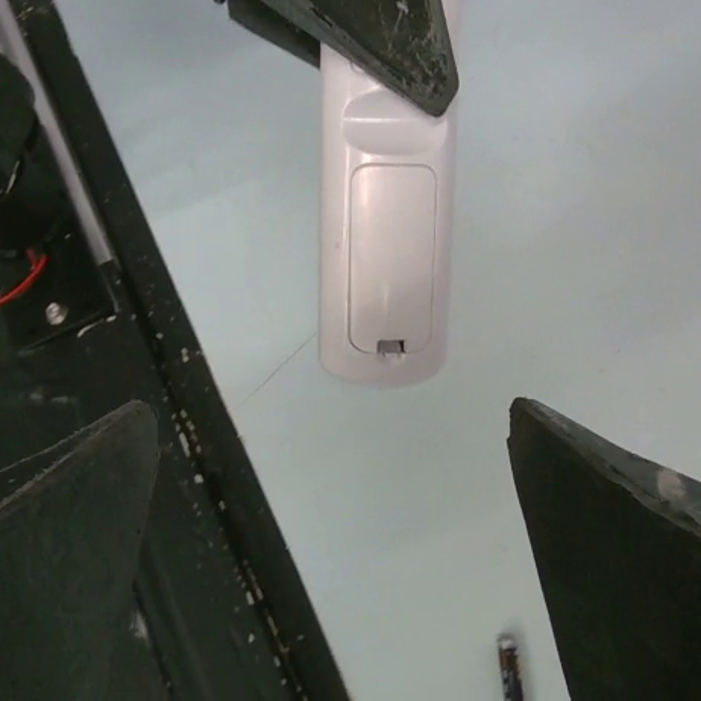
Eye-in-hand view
How far past the fingertips, in the pointing direction, is the white remote control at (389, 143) in m? Leave out the unit.
0.095
By how much, and which way, is the white remote control off to the side of the gripper in m? Leave out the unit. Count right as positive.
+0.017
